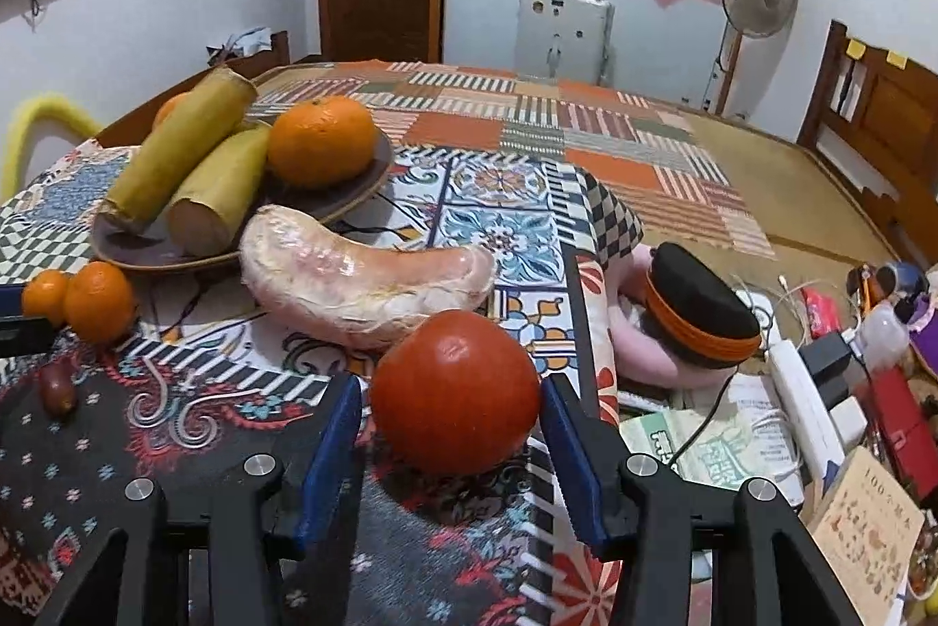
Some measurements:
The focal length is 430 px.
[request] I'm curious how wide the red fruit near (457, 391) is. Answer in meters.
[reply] 0.042
